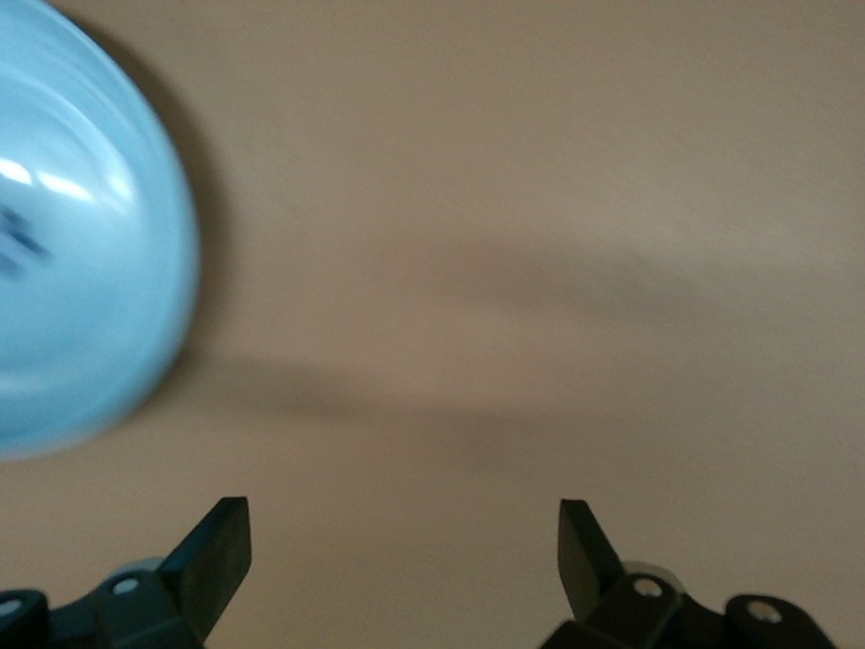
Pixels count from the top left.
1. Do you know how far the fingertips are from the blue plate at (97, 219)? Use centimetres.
19.5 cm.
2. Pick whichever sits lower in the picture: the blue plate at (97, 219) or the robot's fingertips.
The robot's fingertips.
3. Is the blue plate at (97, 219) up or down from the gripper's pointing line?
Up.
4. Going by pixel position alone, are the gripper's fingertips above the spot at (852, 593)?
Yes.
